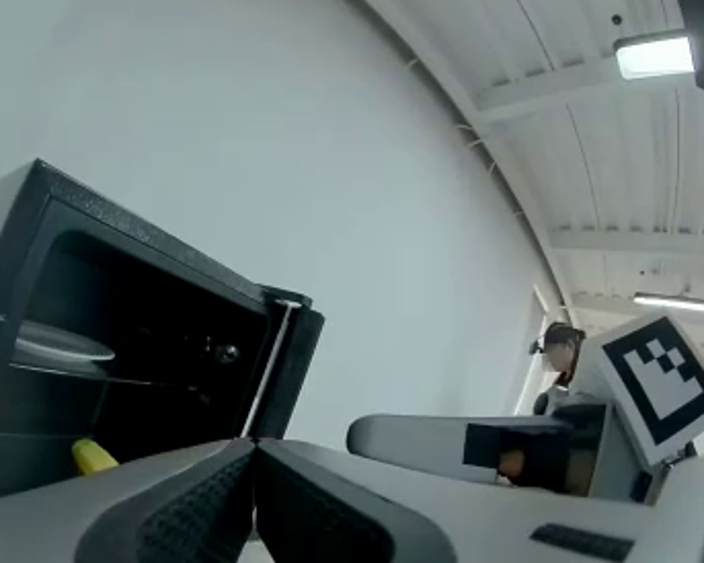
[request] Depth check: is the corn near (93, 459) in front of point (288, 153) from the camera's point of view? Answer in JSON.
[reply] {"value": true}
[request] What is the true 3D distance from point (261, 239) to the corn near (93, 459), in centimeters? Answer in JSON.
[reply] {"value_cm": 86.0}
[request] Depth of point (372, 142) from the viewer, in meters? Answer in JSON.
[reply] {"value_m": 1.462}
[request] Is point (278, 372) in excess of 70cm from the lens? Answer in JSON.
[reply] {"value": false}
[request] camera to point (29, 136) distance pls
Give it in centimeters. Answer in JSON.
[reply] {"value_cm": 48.3}
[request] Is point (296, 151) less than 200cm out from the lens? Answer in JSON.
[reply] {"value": true}
